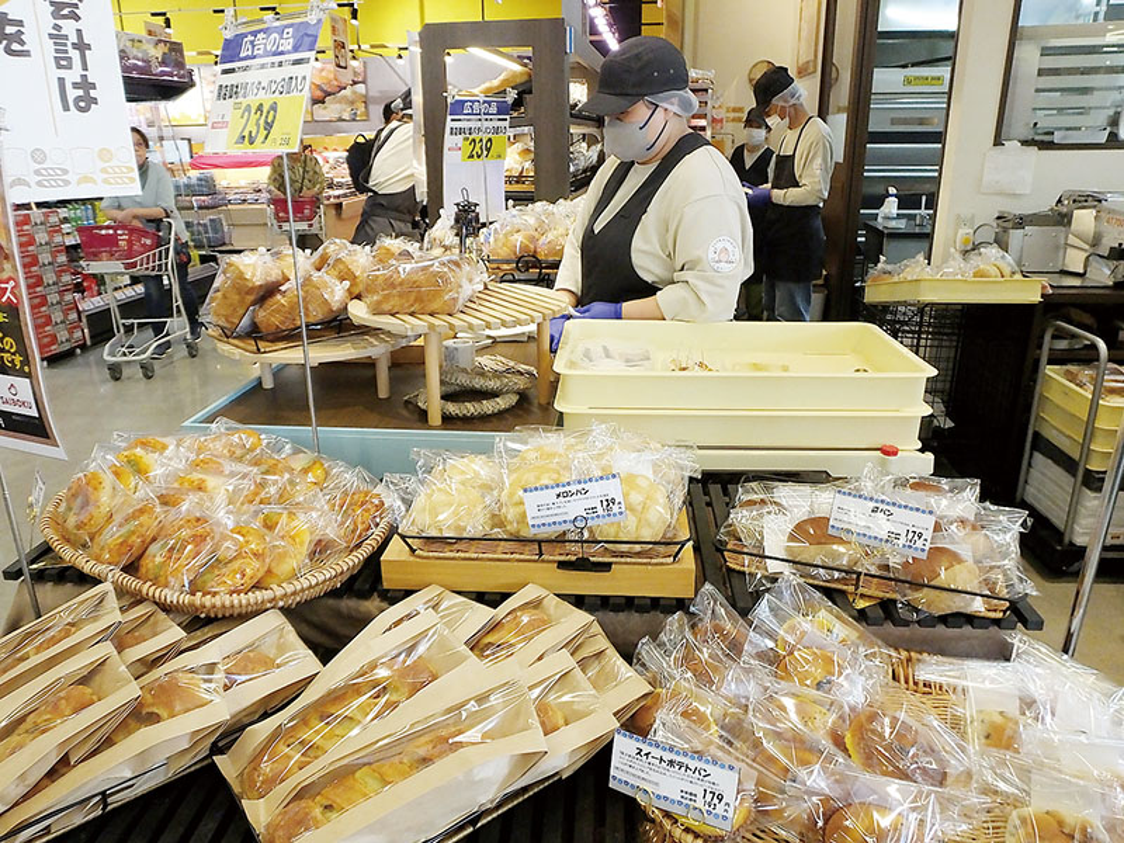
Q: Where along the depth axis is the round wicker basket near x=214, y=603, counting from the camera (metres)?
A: I'd say 1.252 m.
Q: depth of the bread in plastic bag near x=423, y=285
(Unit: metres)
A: The bread in plastic bag near x=423, y=285 sits about 1.759 m away.
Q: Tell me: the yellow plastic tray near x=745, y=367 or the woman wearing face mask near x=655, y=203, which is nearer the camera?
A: It looks like the yellow plastic tray is nearer.
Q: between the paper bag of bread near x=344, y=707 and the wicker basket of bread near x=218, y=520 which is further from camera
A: I'd go with the wicker basket of bread.
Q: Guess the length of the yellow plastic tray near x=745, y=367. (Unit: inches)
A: It's about 23.3 in long.
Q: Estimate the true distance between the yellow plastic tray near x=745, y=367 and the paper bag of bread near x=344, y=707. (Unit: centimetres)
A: Somewhere around 92.5 cm.
